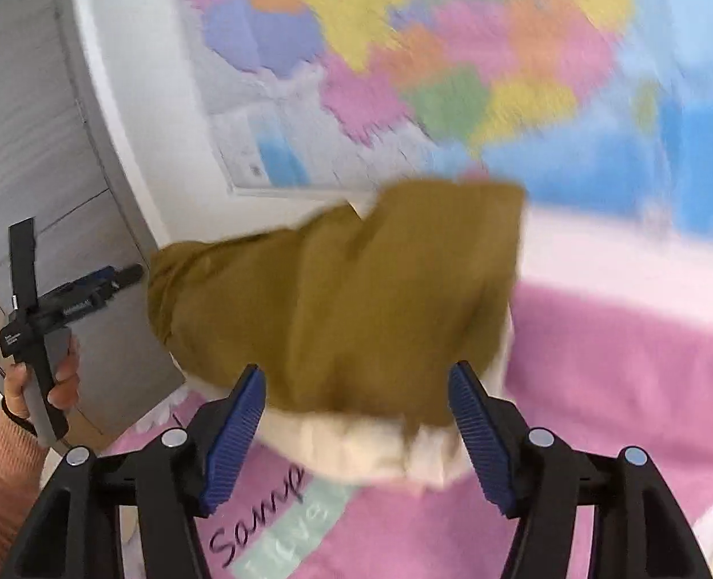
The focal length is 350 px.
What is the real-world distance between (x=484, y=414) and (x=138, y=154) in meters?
1.40

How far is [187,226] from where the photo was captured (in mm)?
1035

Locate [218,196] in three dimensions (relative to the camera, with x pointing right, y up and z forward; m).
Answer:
(-0.330, 0.222, 0.776)

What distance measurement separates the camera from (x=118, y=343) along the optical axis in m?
1.21

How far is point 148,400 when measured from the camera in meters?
1.37

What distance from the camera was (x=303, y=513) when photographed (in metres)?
0.24

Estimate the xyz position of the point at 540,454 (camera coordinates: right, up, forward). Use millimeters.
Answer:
(43, -38, 67)

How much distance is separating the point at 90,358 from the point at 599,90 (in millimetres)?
1656

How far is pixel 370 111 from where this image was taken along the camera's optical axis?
0.39m

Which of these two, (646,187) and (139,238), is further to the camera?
(139,238)

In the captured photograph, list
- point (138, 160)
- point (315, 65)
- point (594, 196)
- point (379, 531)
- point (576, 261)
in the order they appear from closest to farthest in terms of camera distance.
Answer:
point (379, 531)
point (594, 196)
point (576, 261)
point (315, 65)
point (138, 160)

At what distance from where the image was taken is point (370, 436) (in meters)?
0.22

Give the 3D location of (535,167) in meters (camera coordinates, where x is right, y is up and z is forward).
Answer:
(0.175, 0.117, 0.295)

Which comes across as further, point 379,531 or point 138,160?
point 138,160

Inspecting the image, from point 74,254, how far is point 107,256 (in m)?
0.14

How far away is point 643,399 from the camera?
23.7 cm

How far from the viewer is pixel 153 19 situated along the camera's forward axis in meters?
0.55

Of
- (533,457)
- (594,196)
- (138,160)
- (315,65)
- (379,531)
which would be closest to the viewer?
(533,457)

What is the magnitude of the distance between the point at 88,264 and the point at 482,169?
4.424 ft

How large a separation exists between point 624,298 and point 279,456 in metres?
0.37

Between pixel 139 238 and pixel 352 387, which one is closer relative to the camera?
pixel 352 387

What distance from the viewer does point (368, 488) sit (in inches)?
9.80

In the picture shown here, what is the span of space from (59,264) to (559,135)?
1.46 m
